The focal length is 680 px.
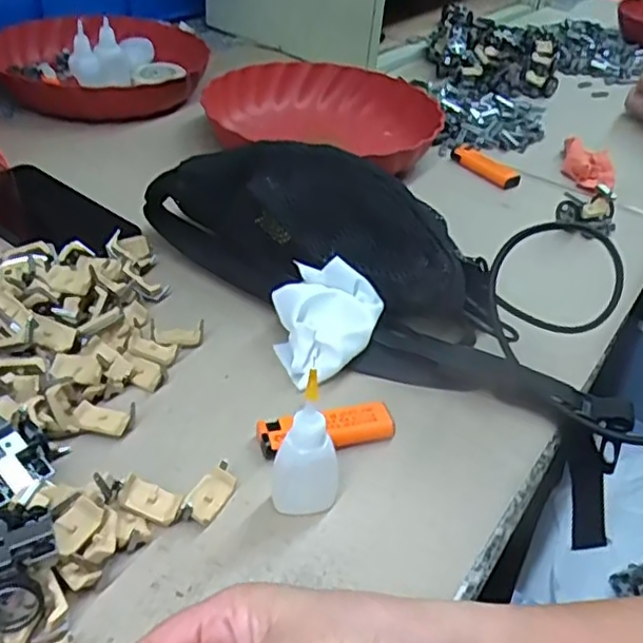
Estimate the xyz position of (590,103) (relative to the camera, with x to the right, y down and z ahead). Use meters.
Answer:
(0.386, -0.312, 0.976)

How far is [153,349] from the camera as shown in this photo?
452 millimetres

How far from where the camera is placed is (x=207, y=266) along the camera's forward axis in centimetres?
52.5

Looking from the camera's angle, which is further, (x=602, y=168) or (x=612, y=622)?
(x=602, y=168)

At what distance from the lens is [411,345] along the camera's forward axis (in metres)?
0.456

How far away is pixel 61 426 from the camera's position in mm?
393

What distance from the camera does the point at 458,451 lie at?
16.26 inches

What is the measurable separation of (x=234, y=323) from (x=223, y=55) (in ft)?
2.238

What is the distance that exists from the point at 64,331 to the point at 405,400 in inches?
8.97

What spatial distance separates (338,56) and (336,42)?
0.072 ft

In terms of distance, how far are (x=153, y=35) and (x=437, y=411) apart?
683mm

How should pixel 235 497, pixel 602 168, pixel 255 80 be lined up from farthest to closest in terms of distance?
pixel 255 80, pixel 602 168, pixel 235 497

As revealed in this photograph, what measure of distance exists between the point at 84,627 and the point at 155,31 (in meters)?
0.772

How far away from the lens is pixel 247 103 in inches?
31.12

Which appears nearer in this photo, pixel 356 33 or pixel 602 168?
pixel 602 168

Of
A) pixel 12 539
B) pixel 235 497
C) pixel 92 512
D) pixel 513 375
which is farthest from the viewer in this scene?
pixel 513 375

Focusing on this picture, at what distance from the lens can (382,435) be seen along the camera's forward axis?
411 millimetres

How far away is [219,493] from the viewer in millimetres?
369

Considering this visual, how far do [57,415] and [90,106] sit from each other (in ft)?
1.500

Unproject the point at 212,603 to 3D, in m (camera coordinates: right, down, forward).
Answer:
(-0.045, 0.116, 0.279)

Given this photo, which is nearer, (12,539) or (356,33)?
(12,539)

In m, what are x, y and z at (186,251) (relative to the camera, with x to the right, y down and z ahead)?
(-0.105, -0.054, 0.528)

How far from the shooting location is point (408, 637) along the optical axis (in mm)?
264
